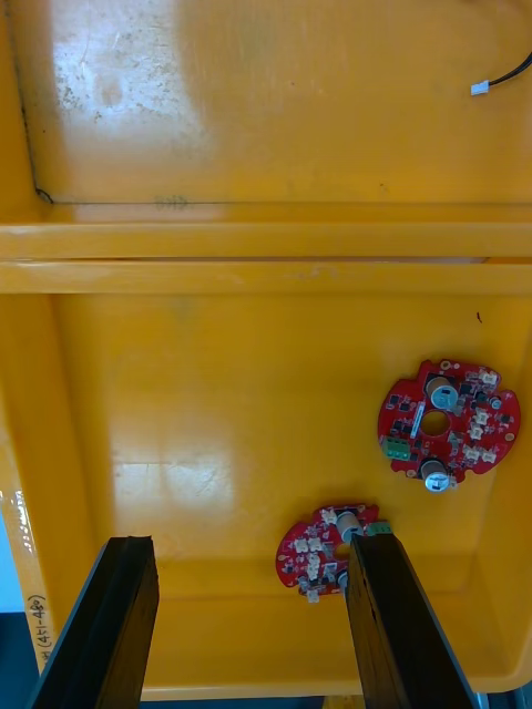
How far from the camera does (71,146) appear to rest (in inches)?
9.40

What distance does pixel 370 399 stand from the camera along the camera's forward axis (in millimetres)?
296

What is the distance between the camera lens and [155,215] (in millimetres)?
246

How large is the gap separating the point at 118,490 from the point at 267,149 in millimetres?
252

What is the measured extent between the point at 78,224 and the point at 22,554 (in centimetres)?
20.1

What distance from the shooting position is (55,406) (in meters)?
0.270

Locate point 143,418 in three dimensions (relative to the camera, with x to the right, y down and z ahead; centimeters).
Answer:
(-7.6, 5.0, 29.5)

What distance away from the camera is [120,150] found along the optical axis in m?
0.239

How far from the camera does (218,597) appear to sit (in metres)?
0.356

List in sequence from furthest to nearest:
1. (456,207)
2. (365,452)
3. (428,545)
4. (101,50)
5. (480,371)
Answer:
(428,545) > (365,452) > (480,371) > (456,207) > (101,50)

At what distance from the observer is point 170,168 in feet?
0.794

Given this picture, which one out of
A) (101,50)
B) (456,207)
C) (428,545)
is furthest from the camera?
(428,545)

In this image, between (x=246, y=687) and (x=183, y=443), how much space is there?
0.183 meters

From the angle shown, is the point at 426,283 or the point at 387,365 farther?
the point at 387,365

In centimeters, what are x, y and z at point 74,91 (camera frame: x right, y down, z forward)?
(-9.6, -13.5, 23.0)

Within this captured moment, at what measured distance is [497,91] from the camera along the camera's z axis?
9.11 inches

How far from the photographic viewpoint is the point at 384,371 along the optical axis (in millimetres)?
289

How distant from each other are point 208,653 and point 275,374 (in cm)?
22.2

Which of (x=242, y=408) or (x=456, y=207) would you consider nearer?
(x=456, y=207)

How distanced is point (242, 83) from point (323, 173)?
0.063 m

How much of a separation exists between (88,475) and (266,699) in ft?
0.799

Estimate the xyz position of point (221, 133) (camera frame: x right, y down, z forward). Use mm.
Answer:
(-19, -115, 236)
